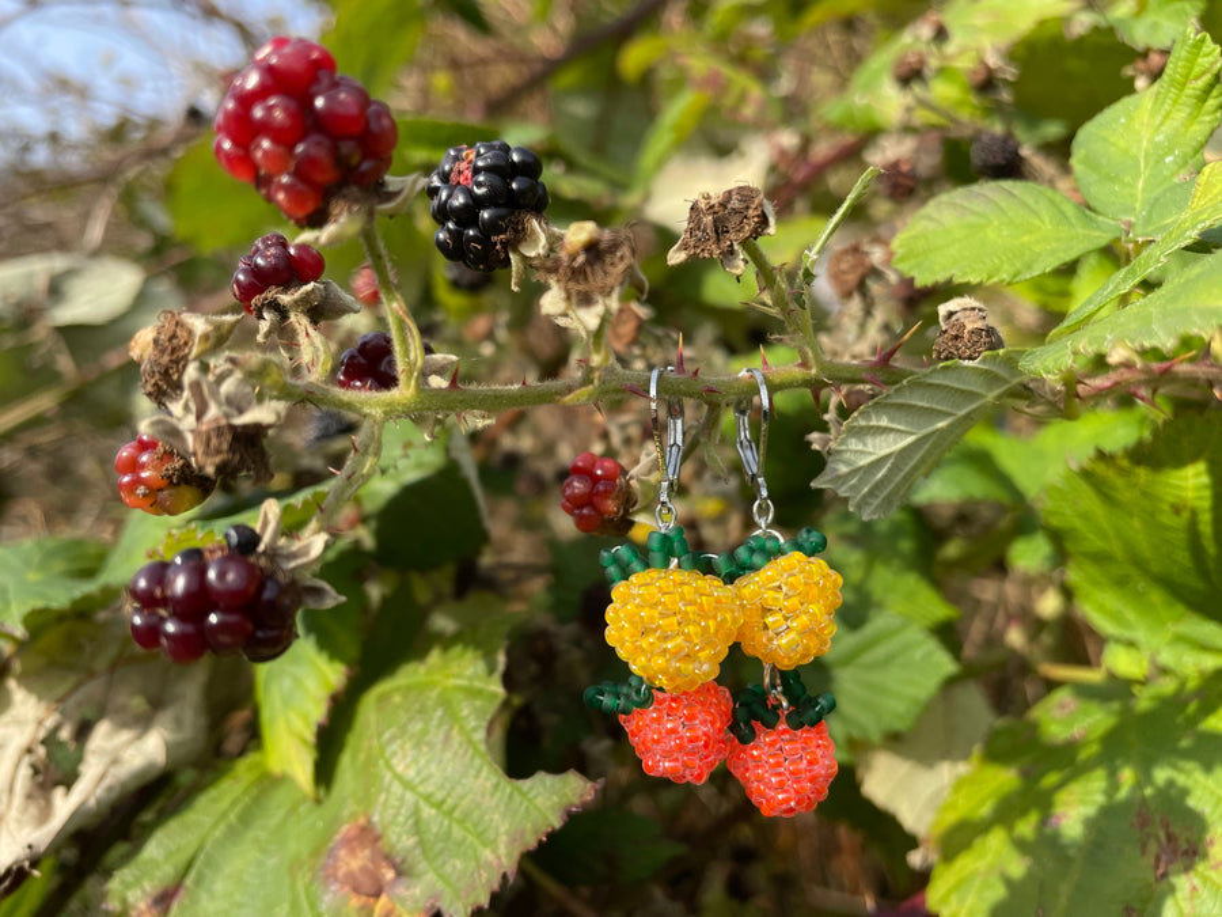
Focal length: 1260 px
Input: How wide is the ripe black blackberry seen at (215,602) where the fingers would close on it in cm? Digits only.
Output: 1.9
Input: How wide is the unripe red blackberry seen at (302,129) where the fingers would close on it in cm? Digits only.
Output: 1.9
Input: Can you estimate how long the lever-back earring clasp seen at (752,451) is in cm? Digits only.
Output: 2.2
Input: Which is closest to the camera between the lever-back earring clasp seen at (752,451) and the ripe black blackberry seen at (215,602)?
Output: ripe black blackberry
